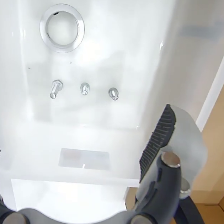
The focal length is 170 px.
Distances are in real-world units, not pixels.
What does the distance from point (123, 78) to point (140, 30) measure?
60mm

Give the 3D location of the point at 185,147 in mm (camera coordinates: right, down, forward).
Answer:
(37, 18, 95)

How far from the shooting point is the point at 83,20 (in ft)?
0.627

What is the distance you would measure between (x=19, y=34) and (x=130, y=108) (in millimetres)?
173

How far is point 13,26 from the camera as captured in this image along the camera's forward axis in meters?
0.179

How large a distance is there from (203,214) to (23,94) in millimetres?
408

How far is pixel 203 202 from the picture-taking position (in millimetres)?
384

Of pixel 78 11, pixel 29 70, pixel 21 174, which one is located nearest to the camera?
pixel 21 174

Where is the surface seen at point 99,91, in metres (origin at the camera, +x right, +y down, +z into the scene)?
(-0.020, -0.028, 0.235)

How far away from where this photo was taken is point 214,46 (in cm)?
14.5

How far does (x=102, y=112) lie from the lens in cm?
25.1

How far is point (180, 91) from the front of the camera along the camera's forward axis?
18.9 centimetres

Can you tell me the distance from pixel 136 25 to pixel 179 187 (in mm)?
181

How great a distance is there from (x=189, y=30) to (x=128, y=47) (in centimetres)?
6.6

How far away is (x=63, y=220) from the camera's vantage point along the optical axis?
0.371 metres

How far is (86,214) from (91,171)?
0.785 ft

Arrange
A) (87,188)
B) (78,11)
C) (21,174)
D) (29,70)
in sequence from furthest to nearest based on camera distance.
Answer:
(87,188)
(29,70)
(78,11)
(21,174)

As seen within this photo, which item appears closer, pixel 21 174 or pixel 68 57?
pixel 21 174

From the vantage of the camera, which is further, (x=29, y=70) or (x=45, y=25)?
(x=29, y=70)

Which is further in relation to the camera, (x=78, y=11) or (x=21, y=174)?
(x=78, y=11)

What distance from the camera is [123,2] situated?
0.189 meters

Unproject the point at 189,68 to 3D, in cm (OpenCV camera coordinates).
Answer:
(7.3, -4.2, 17.6)

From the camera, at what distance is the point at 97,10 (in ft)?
0.618
